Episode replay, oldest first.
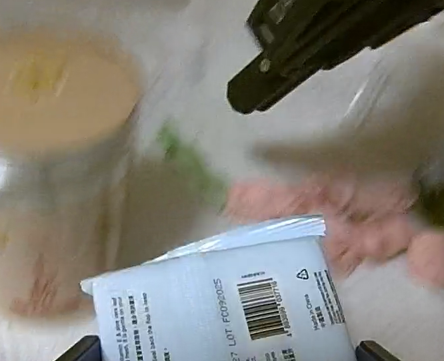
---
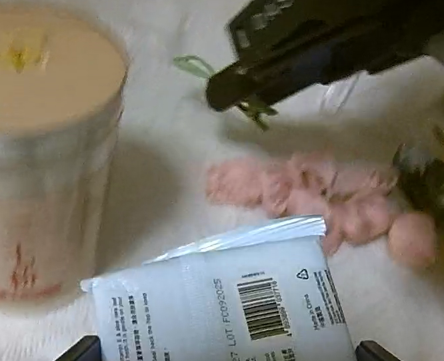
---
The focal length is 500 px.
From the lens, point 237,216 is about 255 mm away.
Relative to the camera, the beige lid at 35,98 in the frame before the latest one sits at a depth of 151 mm.
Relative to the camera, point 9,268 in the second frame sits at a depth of 164 mm.
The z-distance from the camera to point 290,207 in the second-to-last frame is 276 mm.
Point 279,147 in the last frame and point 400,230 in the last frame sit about 87 mm from each other.
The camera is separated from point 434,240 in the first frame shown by 264 mm.
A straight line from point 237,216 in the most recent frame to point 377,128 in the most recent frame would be 131 mm long.
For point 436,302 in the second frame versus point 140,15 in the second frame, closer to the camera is point 436,302 in the second frame.
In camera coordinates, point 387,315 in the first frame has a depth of 243 mm.
